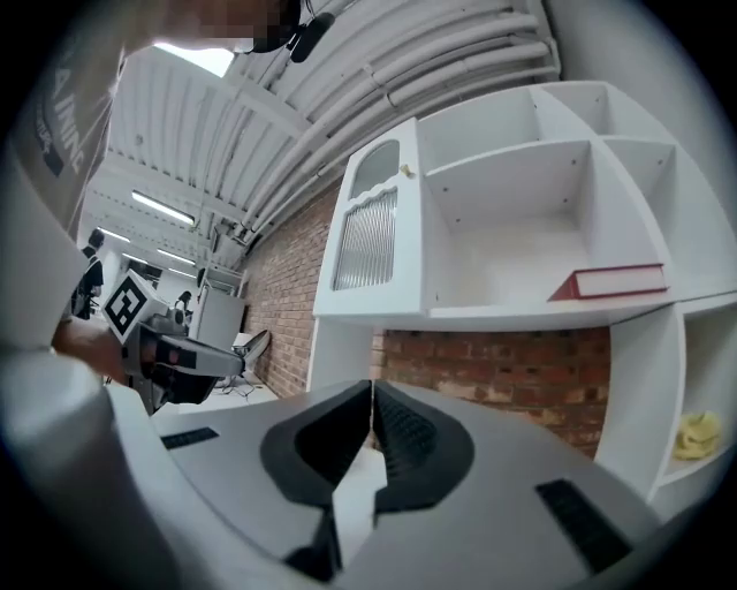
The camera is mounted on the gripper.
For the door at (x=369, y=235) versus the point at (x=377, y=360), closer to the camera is the door at (x=369, y=235).
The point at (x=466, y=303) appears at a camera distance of 17.5 inches.
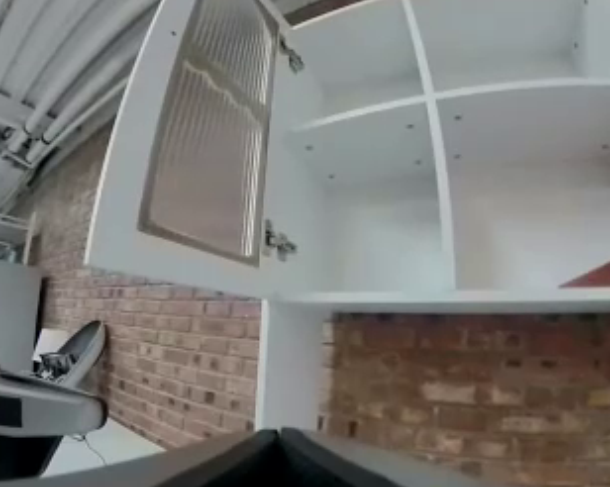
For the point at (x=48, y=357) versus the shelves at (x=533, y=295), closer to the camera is the shelves at (x=533, y=295).
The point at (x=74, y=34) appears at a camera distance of 56.0 inches.
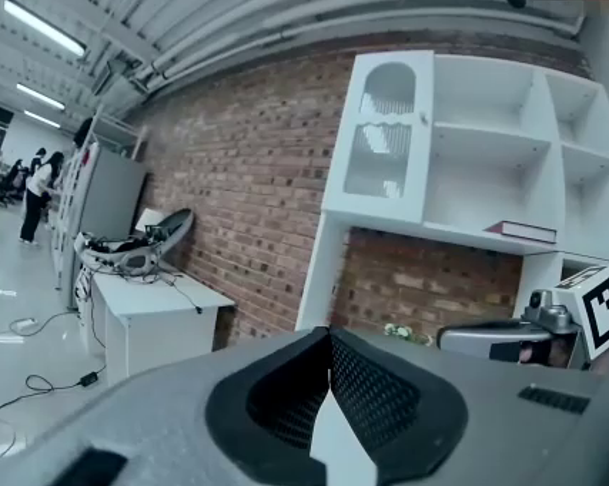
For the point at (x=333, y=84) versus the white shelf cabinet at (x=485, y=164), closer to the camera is the white shelf cabinet at (x=485, y=164).
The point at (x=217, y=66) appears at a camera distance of 64.6 inches.
